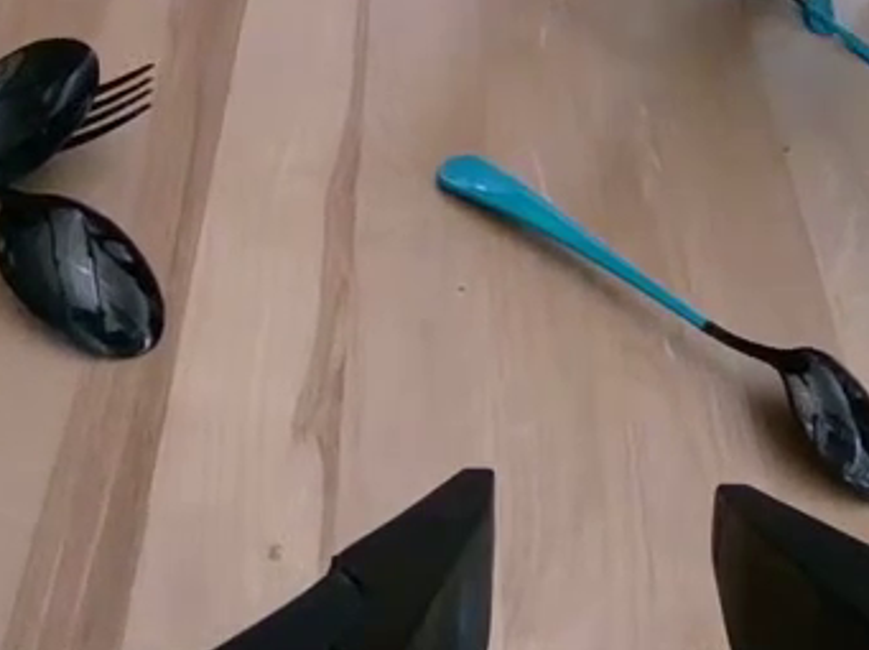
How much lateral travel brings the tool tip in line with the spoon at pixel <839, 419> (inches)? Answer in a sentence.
Lining my fingers up with the spoon at pixel <839, 419> takes a sideways move of 3.7 inches to the right.
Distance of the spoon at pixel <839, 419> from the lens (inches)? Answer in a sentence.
Looking through the camera, the spoon at pixel <839, 419> is about 11.0 inches away.
